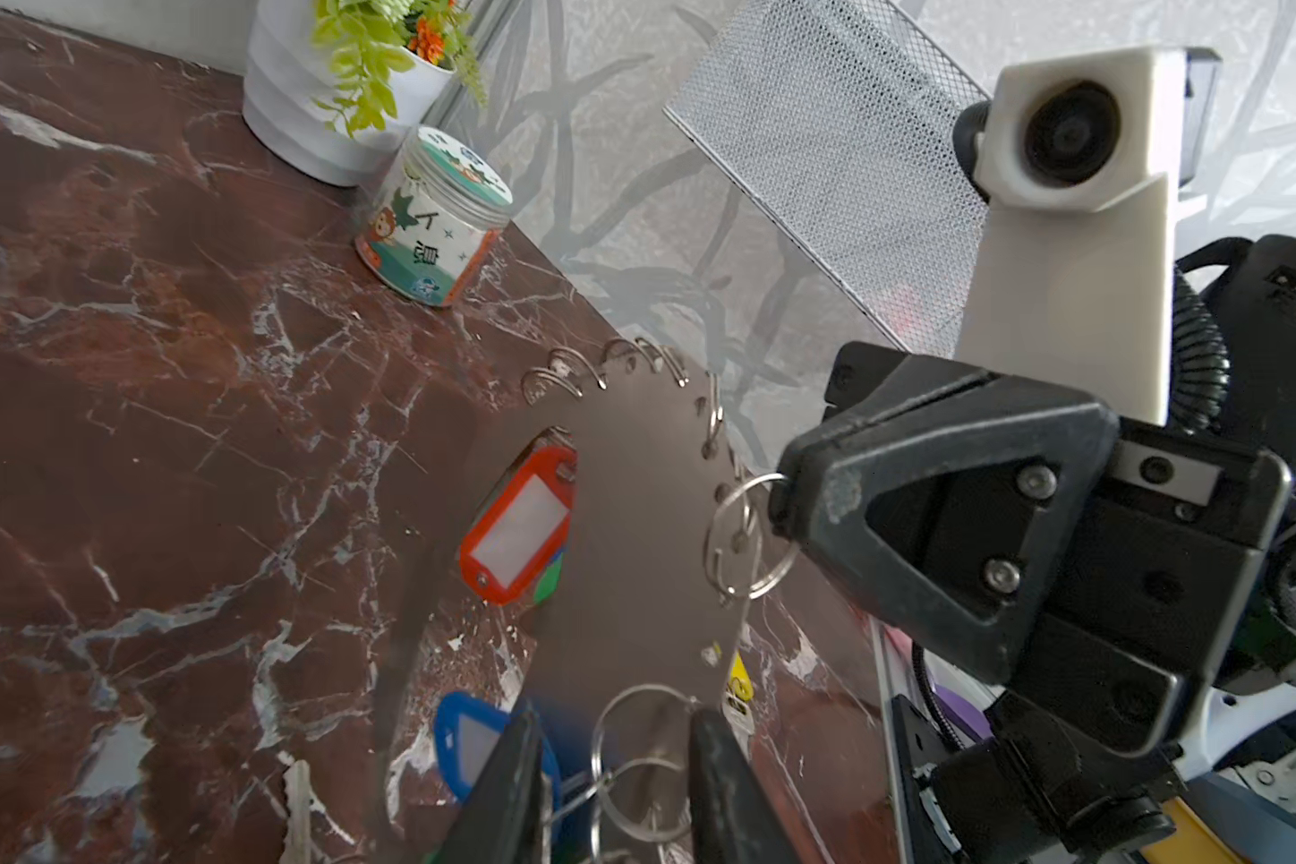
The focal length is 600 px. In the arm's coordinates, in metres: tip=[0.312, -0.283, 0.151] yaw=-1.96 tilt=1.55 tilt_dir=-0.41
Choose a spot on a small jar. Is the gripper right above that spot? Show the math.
Small jar: pixel (442, 213)
Where the gripper would land: (566, 786)
Error right in the image ~ -0.086 m
Error up in the image ~ 0.349 m
Image right, in the arm's axes = (cos(yaw), sin(yaw)) = (cos(-1.96), sin(-1.96)) = (-0.379, -0.925)
Image up, in the arm's axes = (-sin(yaw), cos(yaw)) = (0.925, -0.379)
Move = error right * image right + error up * image up = -0.086 * (-0.379, -0.925) + 0.349 * (0.925, -0.379) = (0.355, -0.053) m
New position = tip + move = (0.312, -0.283) + (0.355, -0.053) = (0.667, -0.336) m
Length of the move = sqrt(0.355**2 + (-0.053)**2) = 0.359 m
Lined up (within 0.02 m)? 0.359 >= 0.02, so no
